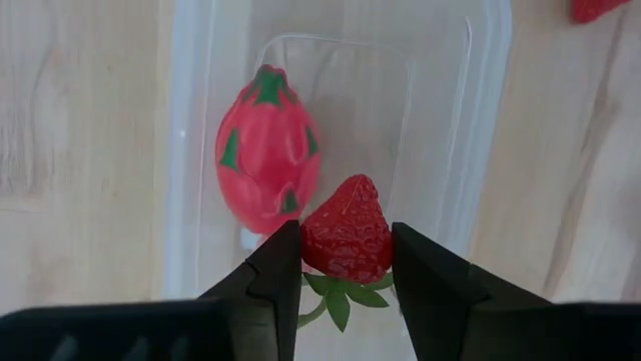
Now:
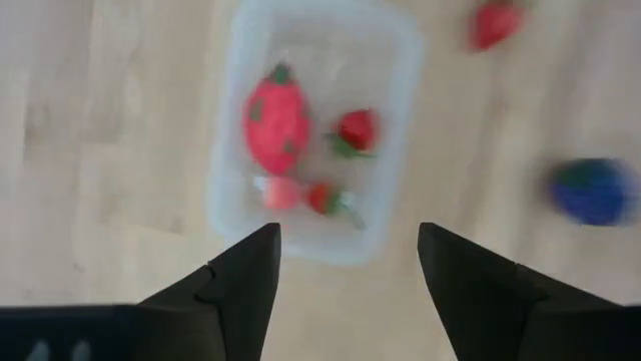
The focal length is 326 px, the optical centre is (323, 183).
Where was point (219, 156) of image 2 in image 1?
[190, 204]
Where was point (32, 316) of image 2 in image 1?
on the gripper
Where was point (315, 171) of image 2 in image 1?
hidden
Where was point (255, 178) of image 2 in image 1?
[244, 233]
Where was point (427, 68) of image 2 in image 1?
[496, 55]
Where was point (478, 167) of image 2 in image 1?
[571, 201]
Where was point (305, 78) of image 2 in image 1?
[309, 81]
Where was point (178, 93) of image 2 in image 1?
[121, 115]
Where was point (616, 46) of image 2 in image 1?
out of view
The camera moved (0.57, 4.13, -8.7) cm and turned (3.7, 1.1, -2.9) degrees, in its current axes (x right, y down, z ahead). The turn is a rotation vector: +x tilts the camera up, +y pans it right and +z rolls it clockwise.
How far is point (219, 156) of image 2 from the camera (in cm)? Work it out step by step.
In image 1: (190, 204)
Lens distortion: small
Without the rotation = (190, 204) rotated by (-3.7, -1.1, 2.9) degrees = (180, 218)
Shift in y = 218 - 156 = 62 px
Pixels from centre = 218 - 183 = 35 px
Depth = (focal length * move down - pixels from centre * move ahead) / shift = (326 * 4.13 - 35 * (-8.7)) / 62 = (1346.38 - (-304.5)) / 62 = 1650.88 / 62 = 26.6 cm
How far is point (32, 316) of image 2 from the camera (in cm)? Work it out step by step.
In image 1: it moves with the camera, so can't triangulate
Depth by eye: about 3.4 cm
